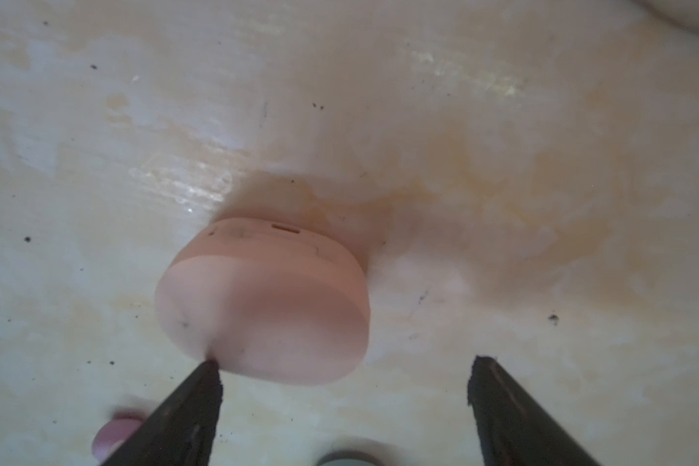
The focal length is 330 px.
Is the smooth matt plastic pink case at <267, 309> right of the gripper or left of it?
Answer:
left
